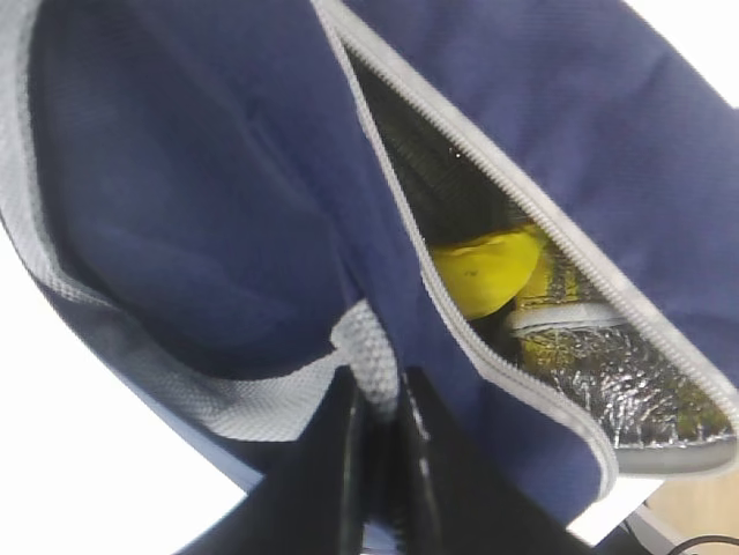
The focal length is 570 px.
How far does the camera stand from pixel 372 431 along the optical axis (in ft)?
0.345

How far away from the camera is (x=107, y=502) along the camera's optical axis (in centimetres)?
26.2

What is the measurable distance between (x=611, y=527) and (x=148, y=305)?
11.87 inches

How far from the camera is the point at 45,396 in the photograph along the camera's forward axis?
0.263m

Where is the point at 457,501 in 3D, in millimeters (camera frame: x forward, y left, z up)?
(71, -11, -30)

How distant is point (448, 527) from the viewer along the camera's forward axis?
65 mm

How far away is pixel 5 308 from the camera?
26.5 cm

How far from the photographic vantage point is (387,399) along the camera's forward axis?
104mm

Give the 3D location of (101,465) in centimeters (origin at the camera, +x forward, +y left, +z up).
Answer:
(26.4, 12.4, -9.5)

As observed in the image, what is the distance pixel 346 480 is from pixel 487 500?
1.9cm

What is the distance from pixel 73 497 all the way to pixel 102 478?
14 mm

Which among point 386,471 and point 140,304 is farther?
point 140,304

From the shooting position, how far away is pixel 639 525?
78.9 centimetres

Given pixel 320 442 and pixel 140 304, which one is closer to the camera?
pixel 320 442

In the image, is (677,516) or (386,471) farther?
(677,516)

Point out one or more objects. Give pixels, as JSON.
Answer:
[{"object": "grey rope handle", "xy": [371, 354]}, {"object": "yellow banana", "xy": [485, 272]}]

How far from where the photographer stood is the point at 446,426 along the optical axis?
3.59 inches
